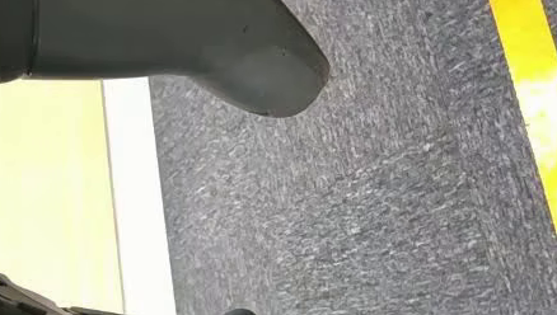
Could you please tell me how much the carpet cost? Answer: Sorry, the photo can't show that.
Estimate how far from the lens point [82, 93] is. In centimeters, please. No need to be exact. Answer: 136 cm
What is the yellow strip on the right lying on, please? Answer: The grey carpet.
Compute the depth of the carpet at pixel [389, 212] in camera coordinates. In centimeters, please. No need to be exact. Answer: 80 cm
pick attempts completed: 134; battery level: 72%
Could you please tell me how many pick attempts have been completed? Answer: 134 pick attempts.
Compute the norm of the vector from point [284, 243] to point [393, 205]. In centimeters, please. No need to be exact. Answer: 26 cm
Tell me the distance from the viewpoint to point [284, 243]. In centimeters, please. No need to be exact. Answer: 100 cm
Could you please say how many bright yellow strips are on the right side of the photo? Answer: There is one bright yellow strip on the right side.
